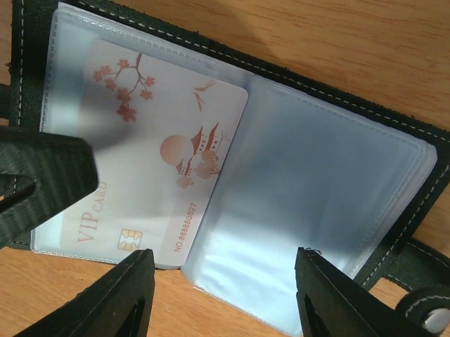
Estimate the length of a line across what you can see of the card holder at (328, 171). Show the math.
True size ≈ 9.7 cm
Edge pixels: (185, 274), (267, 63)
Size in pixels = √((267 - 185)² + (274 - 63)²) = 226 px
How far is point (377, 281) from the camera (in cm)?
10.8
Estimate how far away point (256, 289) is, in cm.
12.0
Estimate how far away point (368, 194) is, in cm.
9.9
